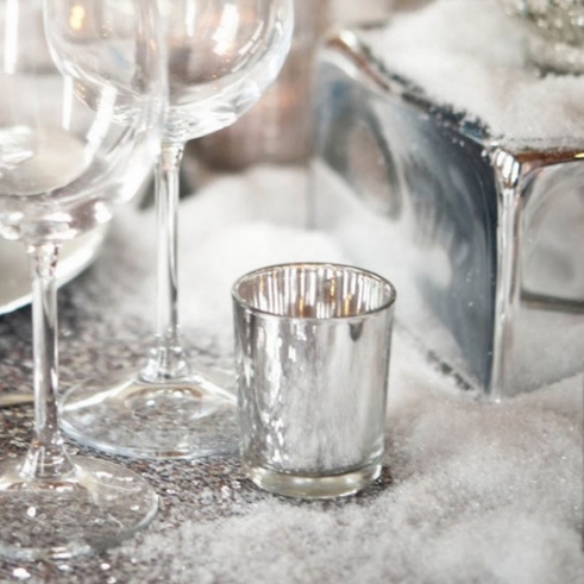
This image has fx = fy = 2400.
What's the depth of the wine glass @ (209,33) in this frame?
About 78.5 centimeters.
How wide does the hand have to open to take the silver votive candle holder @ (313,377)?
I'd put it at 4.5 centimeters.
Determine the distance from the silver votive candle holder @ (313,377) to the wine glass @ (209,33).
Roughly 12.5 centimeters in a straight line.
